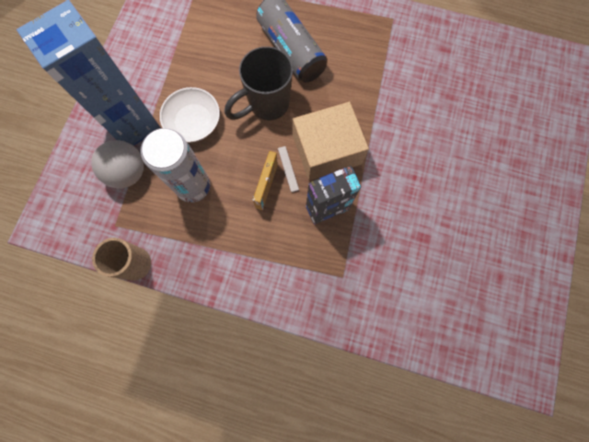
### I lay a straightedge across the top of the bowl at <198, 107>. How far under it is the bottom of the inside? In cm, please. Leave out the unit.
2.0

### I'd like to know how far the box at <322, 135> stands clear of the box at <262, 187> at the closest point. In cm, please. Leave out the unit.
3.5

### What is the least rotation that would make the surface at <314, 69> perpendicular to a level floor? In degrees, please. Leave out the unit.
0

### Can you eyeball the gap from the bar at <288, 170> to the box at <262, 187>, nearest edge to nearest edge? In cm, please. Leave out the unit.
0.7

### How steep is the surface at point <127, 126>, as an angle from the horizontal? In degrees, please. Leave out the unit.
90

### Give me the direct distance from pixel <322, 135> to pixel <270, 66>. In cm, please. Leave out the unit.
13.9

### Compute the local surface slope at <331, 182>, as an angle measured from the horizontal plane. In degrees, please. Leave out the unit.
0

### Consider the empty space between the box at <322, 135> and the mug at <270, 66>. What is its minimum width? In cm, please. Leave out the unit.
3.3

